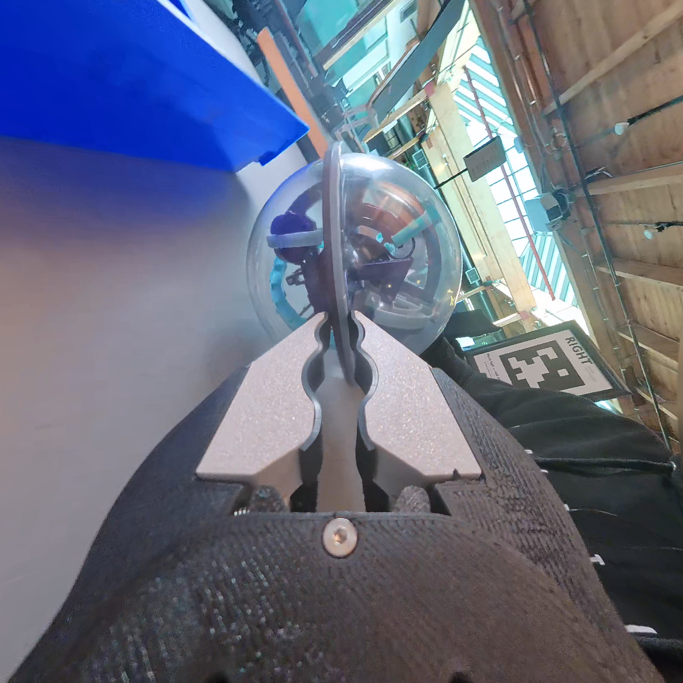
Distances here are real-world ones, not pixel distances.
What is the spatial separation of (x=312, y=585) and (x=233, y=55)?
83.3 centimetres

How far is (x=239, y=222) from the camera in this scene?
0.30 m

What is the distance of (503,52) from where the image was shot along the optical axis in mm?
3974

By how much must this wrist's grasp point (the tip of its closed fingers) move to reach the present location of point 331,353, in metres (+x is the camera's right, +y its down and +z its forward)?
(-0.012, 0.029, 0.187)

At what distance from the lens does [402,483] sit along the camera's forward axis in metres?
0.07

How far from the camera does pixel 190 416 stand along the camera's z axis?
78 millimetres

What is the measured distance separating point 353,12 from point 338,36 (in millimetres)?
632

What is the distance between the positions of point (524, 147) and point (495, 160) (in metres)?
2.45

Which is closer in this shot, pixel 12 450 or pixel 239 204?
pixel 12 450

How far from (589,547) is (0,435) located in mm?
385

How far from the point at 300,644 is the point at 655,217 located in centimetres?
529.3

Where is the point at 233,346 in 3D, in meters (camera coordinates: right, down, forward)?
(-0.082, 0.004, 0.216)

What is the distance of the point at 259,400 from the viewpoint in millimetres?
83

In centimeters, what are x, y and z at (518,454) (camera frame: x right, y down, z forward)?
(4.3, 2.7, 6.9)

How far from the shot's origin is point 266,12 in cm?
303.3

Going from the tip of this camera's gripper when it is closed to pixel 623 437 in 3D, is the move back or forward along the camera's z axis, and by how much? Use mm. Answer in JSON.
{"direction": "forward", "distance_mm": 186}

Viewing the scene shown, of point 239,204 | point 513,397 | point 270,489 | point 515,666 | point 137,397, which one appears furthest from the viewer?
point 513,397

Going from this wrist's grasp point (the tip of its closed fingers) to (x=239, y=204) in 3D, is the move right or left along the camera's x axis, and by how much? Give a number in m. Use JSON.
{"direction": "left", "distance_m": 0.115}

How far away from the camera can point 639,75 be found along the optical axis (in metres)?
2.85

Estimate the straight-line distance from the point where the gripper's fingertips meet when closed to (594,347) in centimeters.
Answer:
90.1

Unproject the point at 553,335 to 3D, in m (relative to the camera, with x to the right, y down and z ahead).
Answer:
(0.611, -0.018, 0.825)

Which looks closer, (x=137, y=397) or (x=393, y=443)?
(x=393, y=443)

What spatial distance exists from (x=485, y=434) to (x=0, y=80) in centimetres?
21.9

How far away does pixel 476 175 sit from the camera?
2737 mm

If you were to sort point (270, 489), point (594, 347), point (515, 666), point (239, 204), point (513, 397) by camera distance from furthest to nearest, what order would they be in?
point (594, 347) → point (513, 397) → point (239, 204) → point (270, 489) → point (515, 666)

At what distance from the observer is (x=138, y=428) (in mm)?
136
